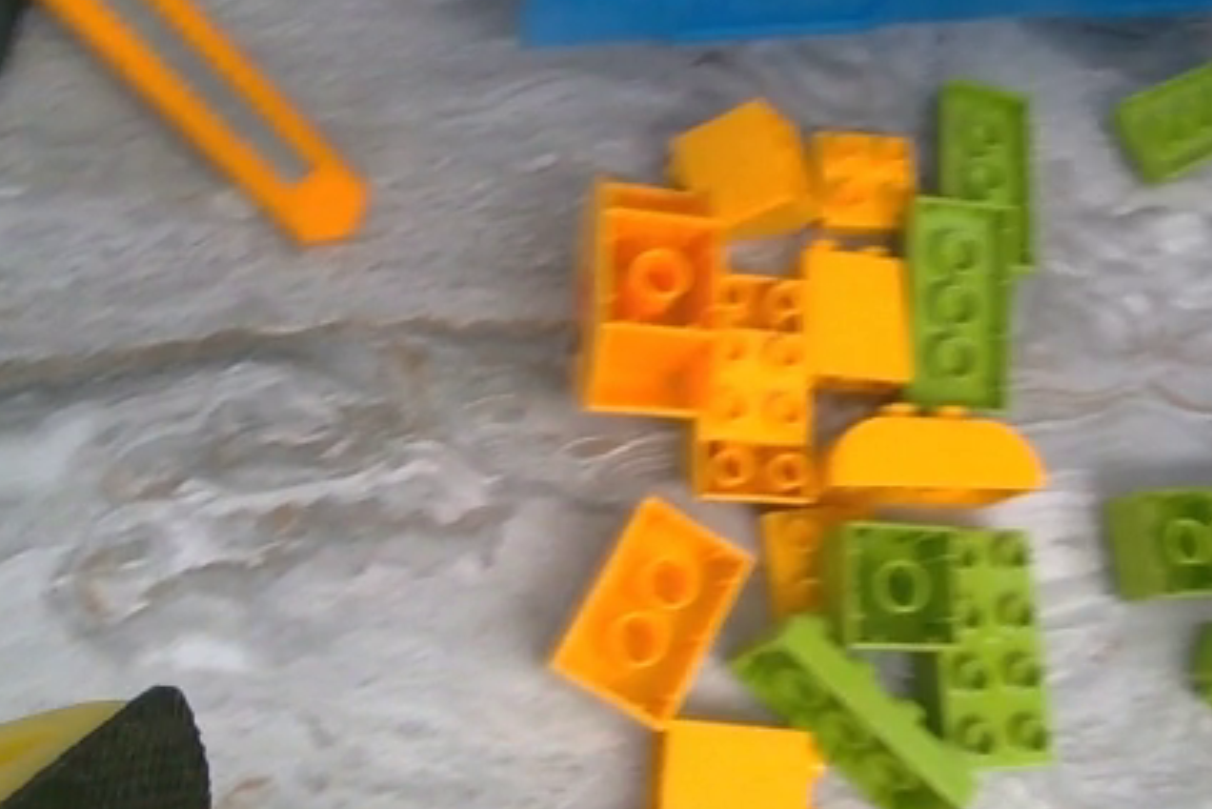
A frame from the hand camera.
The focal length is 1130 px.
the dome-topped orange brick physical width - 0.9 in
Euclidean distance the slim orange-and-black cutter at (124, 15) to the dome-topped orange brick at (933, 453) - 9.4 in
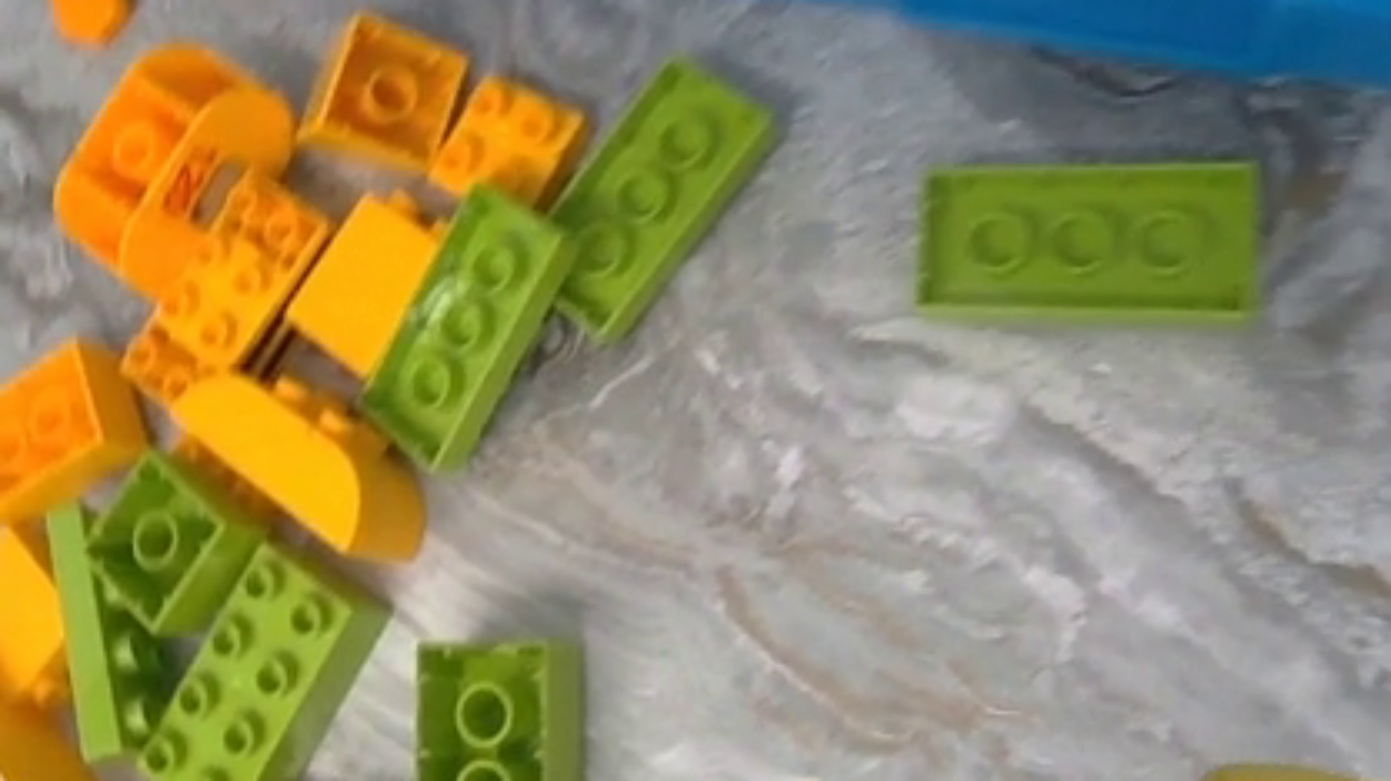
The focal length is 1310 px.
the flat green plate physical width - 1.3 in
